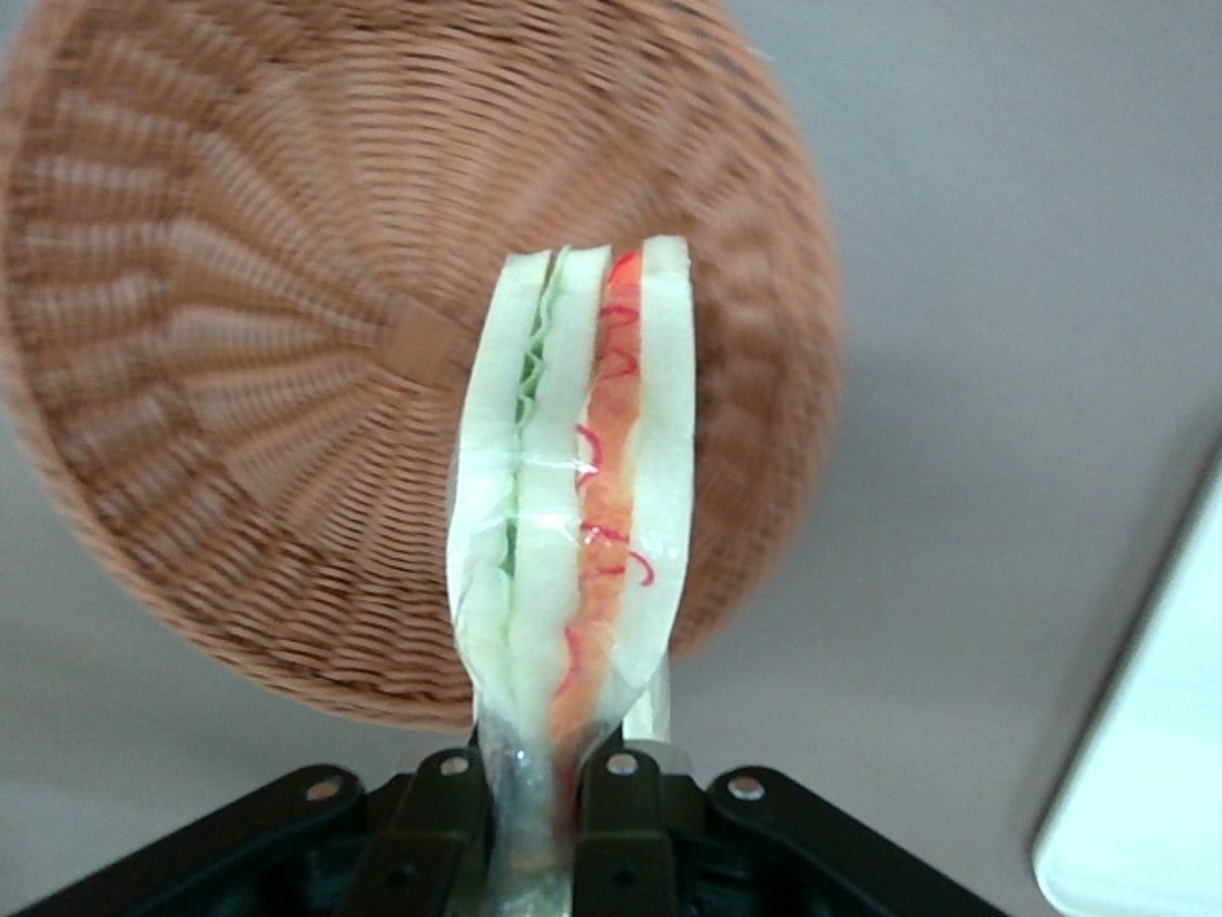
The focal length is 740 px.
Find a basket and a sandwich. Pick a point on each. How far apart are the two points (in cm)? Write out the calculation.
Basket: pixel (251, 365), depth ≈ 29.6 cm
Sandwich: pixel (575, 495), depth ≈ 13.6 cm
Difference across the image ≈ 14.7 cm
Depth difference = 29.6 - 13.6 = 16.0 cm
Distance = sqrt(difference across the image^2 + depth difference^2) = sqrt(14.7^2 + 16.0^2) = 21.7 cm
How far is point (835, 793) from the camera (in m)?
0.357
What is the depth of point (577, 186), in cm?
26.6
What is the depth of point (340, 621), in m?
0.311
